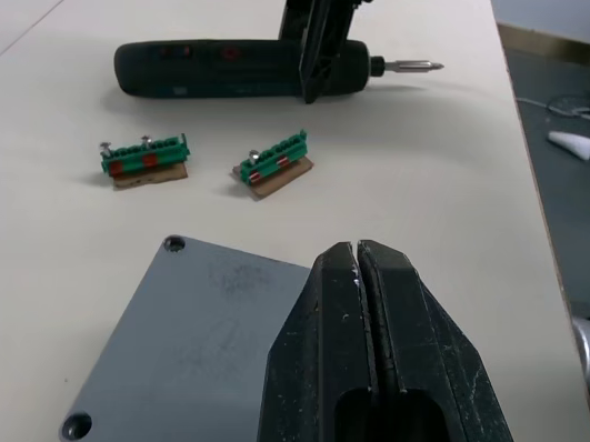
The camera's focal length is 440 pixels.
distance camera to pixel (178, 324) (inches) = 6
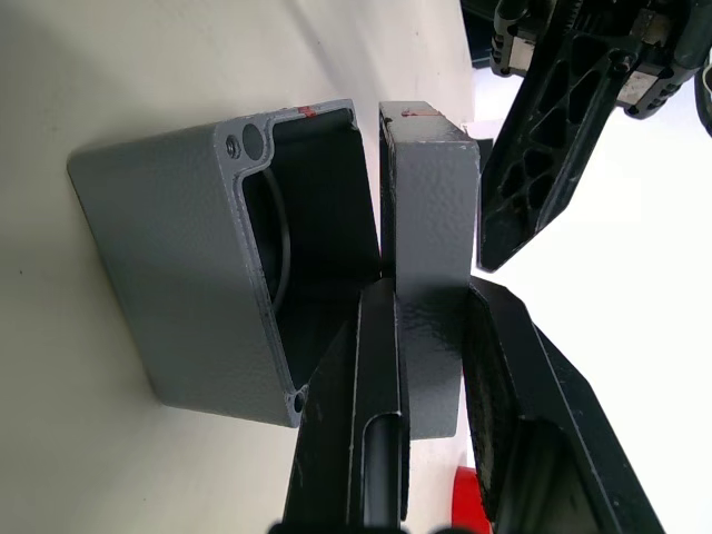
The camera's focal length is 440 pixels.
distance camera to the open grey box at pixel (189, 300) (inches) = 4
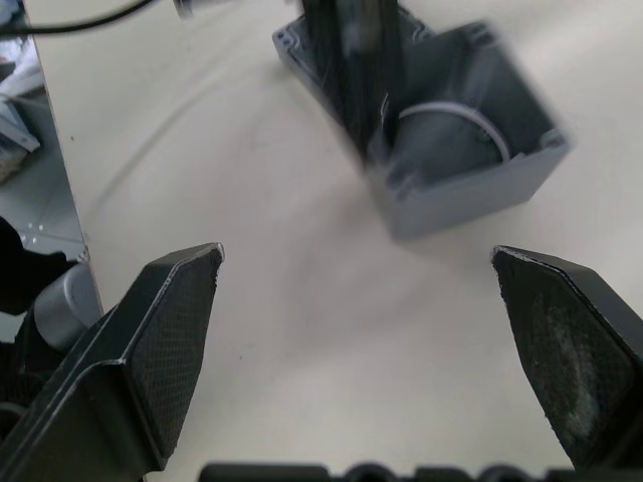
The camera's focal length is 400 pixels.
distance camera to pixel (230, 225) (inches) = 8
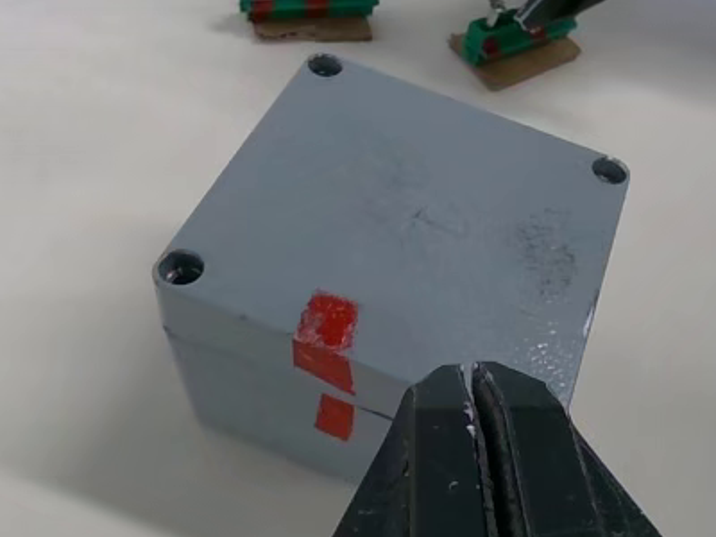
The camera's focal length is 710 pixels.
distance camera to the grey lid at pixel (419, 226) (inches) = 5
